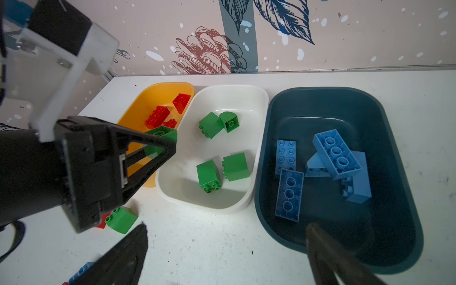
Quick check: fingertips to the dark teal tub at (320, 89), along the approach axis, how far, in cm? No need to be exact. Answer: 23
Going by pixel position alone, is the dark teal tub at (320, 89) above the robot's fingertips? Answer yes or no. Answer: yes
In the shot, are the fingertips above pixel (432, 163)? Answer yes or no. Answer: no
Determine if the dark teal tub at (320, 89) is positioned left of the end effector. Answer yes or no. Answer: no
